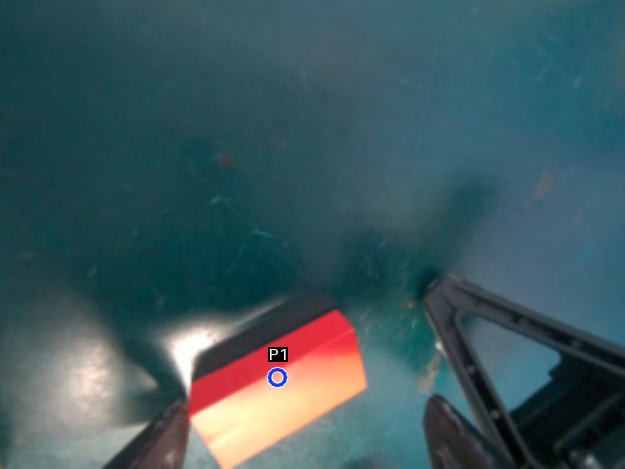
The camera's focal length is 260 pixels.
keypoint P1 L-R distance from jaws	Left by 0.4 inches.
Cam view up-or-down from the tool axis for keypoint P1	Up.
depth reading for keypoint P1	3.5 inches.
